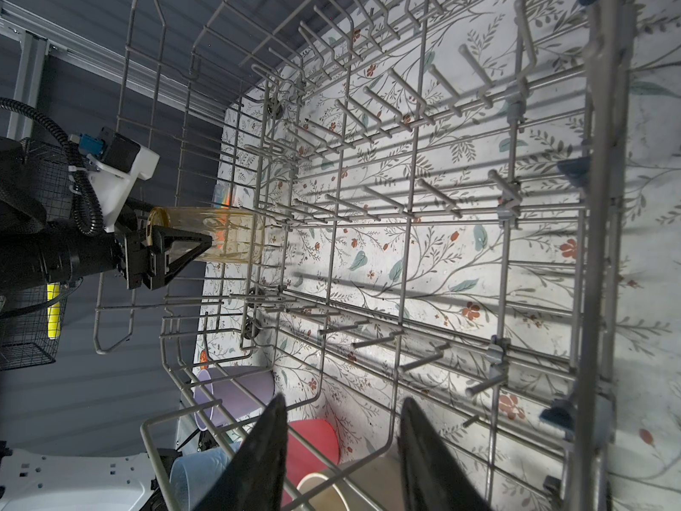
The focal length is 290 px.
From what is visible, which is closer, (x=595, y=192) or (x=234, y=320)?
(x=595, y=192)

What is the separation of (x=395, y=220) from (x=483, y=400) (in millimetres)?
187

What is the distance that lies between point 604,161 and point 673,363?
0.581ft

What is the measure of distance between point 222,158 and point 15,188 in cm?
57.5

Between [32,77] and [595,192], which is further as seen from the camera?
[32,77]

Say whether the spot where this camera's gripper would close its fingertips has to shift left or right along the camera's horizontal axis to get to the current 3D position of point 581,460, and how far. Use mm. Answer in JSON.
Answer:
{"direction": "right", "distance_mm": 71}

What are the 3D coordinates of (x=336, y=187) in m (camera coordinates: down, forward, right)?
(-0.094, 0.418, -0.007)

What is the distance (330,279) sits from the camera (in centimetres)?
39.9

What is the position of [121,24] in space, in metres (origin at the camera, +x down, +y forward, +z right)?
(-0.432, 0.561, -0.435)

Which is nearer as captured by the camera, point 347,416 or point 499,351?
point 499,351

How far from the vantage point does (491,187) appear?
0.853 feet

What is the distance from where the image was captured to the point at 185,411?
295mm

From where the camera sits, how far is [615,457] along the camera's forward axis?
189 millimetres

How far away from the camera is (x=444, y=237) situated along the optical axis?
28.8 centimetres

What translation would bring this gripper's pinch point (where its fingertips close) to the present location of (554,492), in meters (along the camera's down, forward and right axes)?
(0.093, 0.090, 0.137)

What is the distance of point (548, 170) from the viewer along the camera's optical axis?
0.229 m

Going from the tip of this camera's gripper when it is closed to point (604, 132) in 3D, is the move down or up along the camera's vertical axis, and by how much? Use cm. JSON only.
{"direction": "up", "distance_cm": 8.3}

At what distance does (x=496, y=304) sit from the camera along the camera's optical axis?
0.816ft

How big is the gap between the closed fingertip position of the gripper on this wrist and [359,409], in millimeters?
283

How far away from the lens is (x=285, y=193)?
1.687 ft

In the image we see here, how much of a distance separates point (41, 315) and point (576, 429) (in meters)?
0.857

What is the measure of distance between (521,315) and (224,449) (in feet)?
0.893

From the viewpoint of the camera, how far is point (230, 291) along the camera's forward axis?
0.649 metres

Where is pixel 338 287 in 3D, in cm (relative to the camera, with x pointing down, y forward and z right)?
(4.1, 39.4, -0.4)

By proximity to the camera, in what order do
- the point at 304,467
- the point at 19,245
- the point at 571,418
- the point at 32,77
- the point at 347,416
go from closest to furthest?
the point at 571,418 → the point at 19,245 → the point at 304,467 → the point at 347,416 → the point at 32,77

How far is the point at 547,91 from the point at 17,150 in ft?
1.444

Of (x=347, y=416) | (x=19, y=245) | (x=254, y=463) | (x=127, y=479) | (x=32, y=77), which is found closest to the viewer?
(x=254, y=463)
